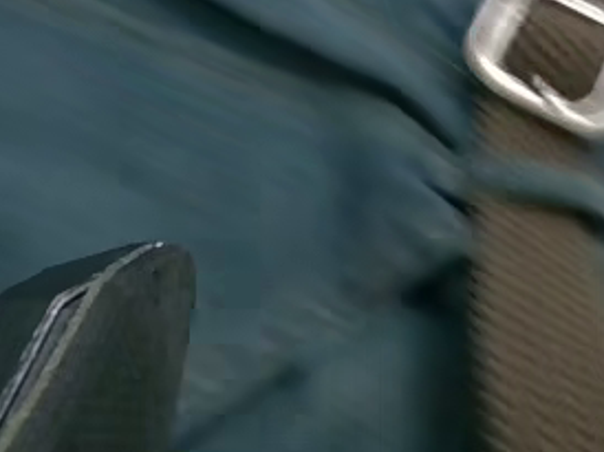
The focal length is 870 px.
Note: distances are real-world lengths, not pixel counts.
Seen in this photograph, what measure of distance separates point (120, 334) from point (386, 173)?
137mm

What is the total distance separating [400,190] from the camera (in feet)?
0.677

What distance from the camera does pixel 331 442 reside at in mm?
165

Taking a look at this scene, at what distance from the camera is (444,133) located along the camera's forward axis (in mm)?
220

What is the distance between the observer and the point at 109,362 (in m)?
0.076

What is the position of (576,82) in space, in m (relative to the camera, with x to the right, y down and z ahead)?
(0.074, -0.039, 0.231)

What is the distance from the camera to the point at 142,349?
0.280ft

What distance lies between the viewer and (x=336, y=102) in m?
0.220

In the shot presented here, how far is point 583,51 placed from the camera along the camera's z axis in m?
0.237

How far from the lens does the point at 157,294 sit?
92 mm

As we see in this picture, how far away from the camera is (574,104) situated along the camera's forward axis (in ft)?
0.740

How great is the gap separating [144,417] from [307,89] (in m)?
0.147

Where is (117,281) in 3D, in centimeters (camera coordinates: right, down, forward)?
(-1.7, 0.5, 8.1)

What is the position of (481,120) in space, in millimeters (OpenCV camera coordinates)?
(46, -27, 220)
